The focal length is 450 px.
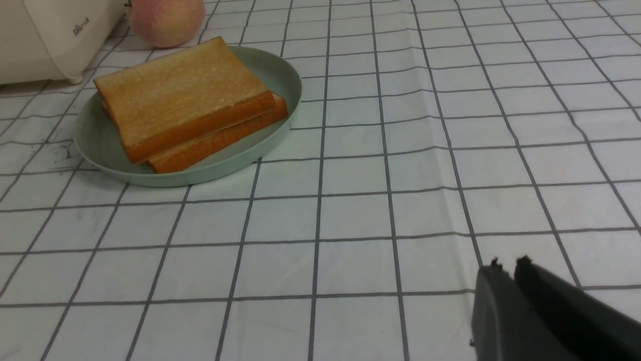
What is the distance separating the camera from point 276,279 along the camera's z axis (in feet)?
0.86

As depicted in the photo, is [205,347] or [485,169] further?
[485,169]

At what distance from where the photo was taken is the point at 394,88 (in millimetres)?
390

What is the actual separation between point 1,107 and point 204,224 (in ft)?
0.94

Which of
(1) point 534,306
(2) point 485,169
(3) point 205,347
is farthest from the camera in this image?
(2) point 485,169

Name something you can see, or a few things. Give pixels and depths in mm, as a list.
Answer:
- toasted bread (180,95): 349 mm

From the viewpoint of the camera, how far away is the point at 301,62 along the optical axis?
0.44 m

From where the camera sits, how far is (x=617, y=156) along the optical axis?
0.986ft

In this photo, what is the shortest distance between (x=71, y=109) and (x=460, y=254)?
36.7 centimetres

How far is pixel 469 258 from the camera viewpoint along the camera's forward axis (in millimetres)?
258

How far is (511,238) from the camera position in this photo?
0.870 ft

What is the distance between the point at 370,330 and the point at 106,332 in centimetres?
14.3

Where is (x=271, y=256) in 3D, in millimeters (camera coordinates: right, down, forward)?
(-36, 41, 274)

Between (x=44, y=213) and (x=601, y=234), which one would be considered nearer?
(x=601, y=234)

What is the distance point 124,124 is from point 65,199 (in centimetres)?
6.9

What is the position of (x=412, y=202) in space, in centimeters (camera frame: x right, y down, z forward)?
(5.4, 0.9, 29.4)

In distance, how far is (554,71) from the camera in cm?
37.9

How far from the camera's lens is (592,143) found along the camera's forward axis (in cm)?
31.3
